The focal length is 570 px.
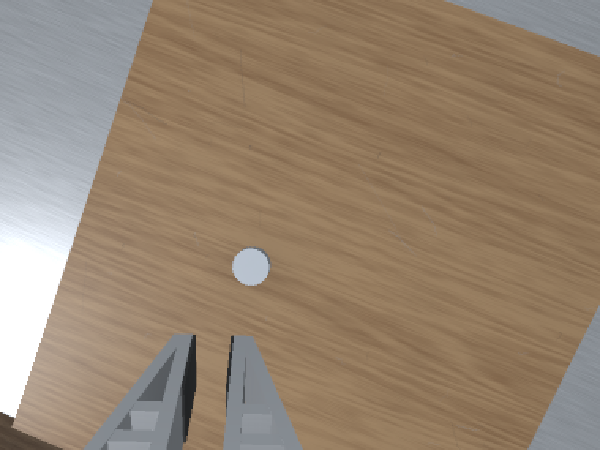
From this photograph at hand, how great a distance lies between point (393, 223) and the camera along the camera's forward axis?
16.41 inches

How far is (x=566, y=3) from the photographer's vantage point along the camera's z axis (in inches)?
15.93

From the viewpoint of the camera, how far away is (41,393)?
0.433m

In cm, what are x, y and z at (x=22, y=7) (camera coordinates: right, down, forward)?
(-20.6, -16.1, 41.5)

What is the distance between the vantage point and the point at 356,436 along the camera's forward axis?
428 mm

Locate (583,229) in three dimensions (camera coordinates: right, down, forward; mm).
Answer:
(197, 4, 413)

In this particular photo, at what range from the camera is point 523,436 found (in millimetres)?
424

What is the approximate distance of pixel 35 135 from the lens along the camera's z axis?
0.421 metres

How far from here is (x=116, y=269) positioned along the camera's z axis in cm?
42.5

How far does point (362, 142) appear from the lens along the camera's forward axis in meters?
0.414
